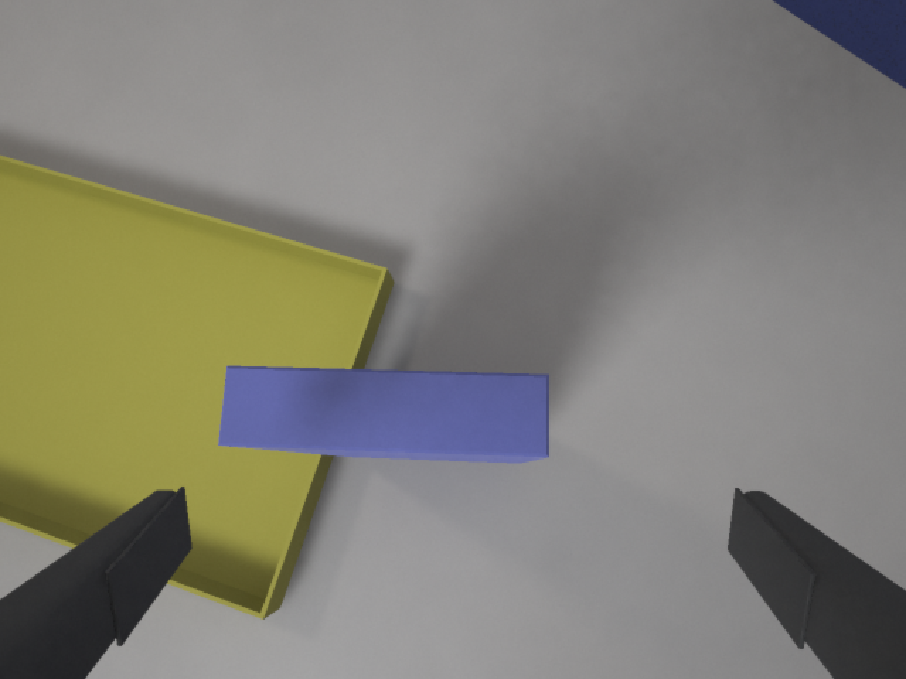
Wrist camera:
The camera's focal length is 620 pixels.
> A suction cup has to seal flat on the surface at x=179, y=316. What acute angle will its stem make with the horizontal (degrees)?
90
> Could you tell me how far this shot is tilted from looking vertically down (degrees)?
12
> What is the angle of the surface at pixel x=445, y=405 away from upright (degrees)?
90
